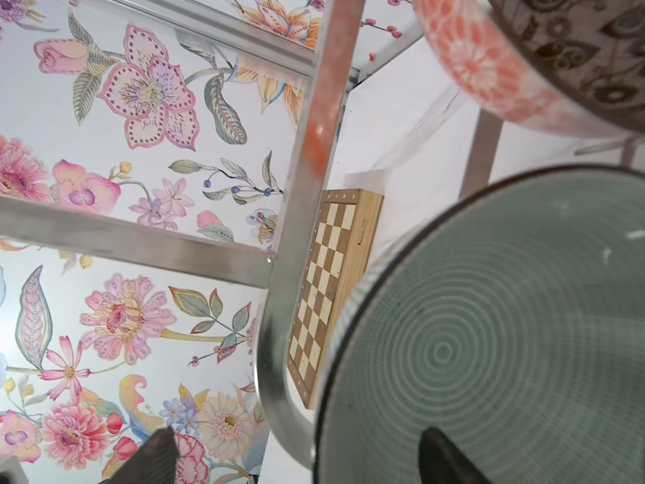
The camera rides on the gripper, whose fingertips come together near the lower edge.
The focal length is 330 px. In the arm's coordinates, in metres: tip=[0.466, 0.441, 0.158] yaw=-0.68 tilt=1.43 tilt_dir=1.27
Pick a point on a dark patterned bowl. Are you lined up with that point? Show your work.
Dark patterned bowl: at (595, 59)
Where the gripper would land if lowered vertically: (482, 471)
Offset right in the image ≈ 0.095 m
Offset up in the image ≈ 0.090 m
Image right, in the arm's axes = (cos(yaw), sin(yaw)) = (cos(-0.68), sin(-0.68)) = (0.778, -0.629)
Image up, in the arm's axes = (-sin(yaw), cos(yaw)) = (0.629, 0.778)
Move = offset right · image right + offset up · image up = 0.095 · (0.778, -0.629) + 0.090 · (0.629, 0.778) = (0.131, 0.010) m
Target = tip + move = (0.466, 0.441) + (0.131, 0.010) = (0.597, 0.451) m
Length of the move = √(0.131² + 0.010²) = 0.131 m
Lined up (within 0.02 m)? 0.131 ≥ 0.02, so no
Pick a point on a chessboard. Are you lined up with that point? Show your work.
Chessboard: at (348, 216)
Where the gripper would land if lowered vertically: (482, 471)
Offset right in the image ≈ -0.108 m
Offset up in the image ≈ 0.250 m
Image right, in the arm's axes = (cos(yaw), sin(yaw)) = (cos(-0.68), sin(-0.68)) = (0.778, -0.629)
Image up, in the arm's axes = (-sin(yaw), cos(yaw)) = (0.629, 0.778)
Move = offset right · image right + offset up · image up = -0.108 · (0.778, -0.629) + 0.250 · (0.629, 0.778) = (0.073, 0.262) m
Target = tip + move = (0.466, 0.441) + (0.073, 0.262) = (0.539, 0.703) m
Length of the move = √(0.073² + 0.262²) = 0.272 m
Lined up (within 0.02 m)? 0.272 ≥ 0.02, so no
